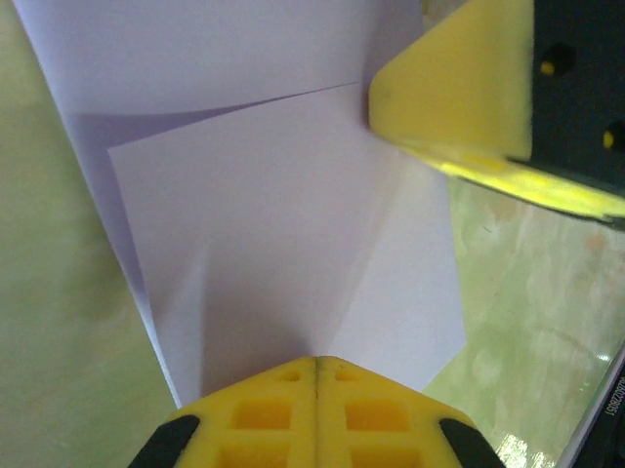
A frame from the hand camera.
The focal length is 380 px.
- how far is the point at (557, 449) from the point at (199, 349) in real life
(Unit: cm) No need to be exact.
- ~25 cm
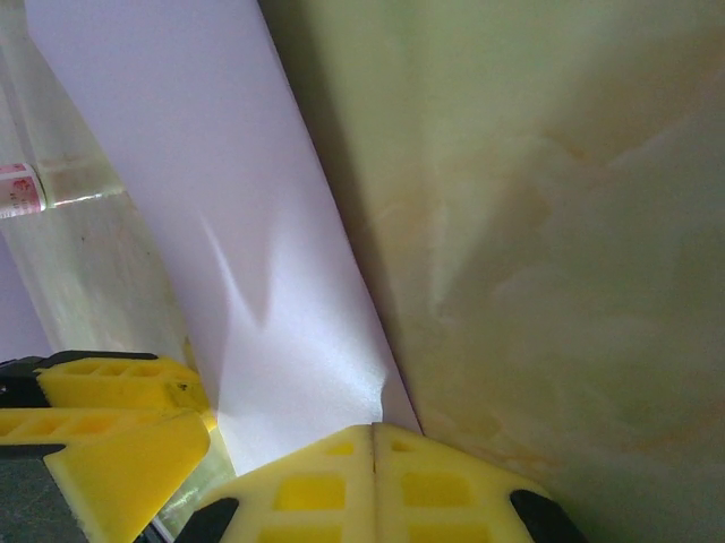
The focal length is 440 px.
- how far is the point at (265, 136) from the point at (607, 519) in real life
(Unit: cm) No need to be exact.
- ~8 cm
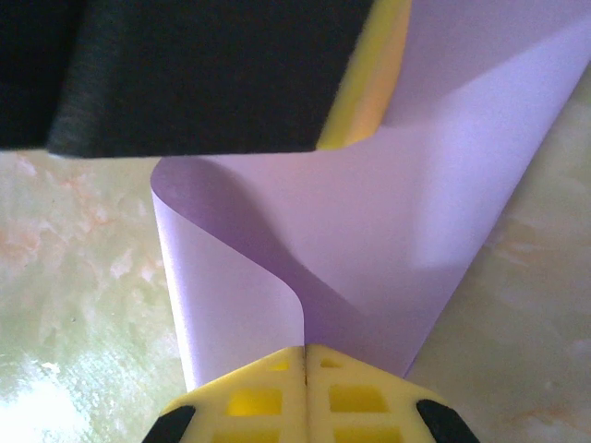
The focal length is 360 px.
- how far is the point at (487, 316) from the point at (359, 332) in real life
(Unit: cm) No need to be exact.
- ~3 cm
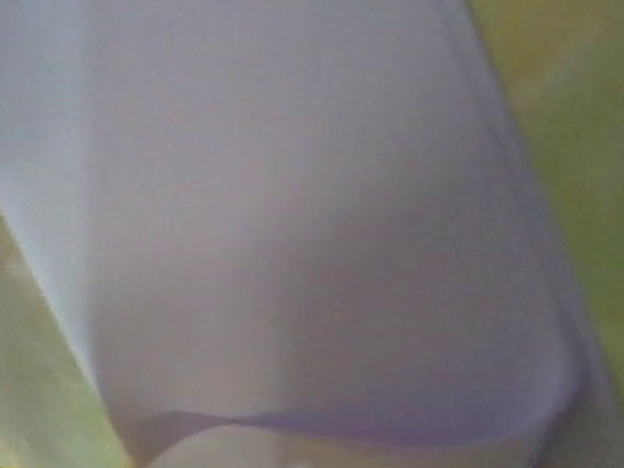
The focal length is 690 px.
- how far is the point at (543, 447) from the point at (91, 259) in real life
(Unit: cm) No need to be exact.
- ~8 cm
